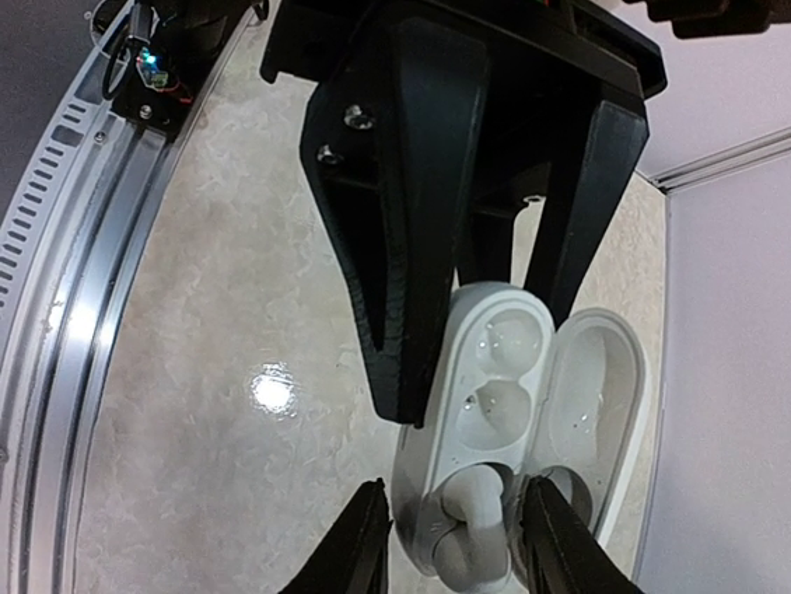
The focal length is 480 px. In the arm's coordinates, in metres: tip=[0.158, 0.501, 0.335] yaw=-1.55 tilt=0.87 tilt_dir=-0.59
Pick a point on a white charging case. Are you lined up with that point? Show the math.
White charging case: pixel (529, 401)
Spot straight below the gripper: (455, 502)
Offset right in the image ≈ 0.008 m
Offset up in the image ≈ 0.023 m
Image right, in the arm's axes = (cos(yaw), sin(yaw)) = (cos(-1.55), sin(-1.55)) = (0.021, -1.000)
Image up, in the arm's axes = (-sin(yaw), cos(yaw)) = (1.000, 0.021)
Move = offset right × image right + offset up × image up = 0.008 × (0.021, -1.000) + 0.023 × (1.000, 0.021) = (0.023, -0.008) m
New position = tip + move = (0.158, 0.501) + (0.023, -0.008) = (0.181, 0.493) m
Length of the move = √(0.023² + (-0.008)²) = 0.024 m
Lined up (within 0.02 m)? 0.024 ≥ 0.02, so no
